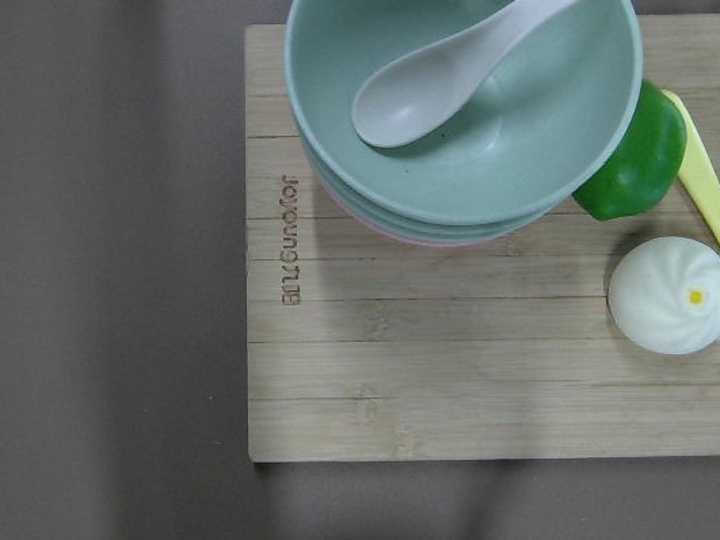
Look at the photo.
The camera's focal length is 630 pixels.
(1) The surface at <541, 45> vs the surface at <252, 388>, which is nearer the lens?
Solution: surface at <541, 45>
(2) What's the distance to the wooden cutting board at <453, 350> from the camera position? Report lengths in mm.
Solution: 340
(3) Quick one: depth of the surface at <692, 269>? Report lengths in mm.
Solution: 310
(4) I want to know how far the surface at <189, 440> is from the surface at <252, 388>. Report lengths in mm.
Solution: 47
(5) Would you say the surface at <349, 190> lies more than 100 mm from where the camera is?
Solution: Yes.
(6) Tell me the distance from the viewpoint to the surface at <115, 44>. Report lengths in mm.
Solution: 353
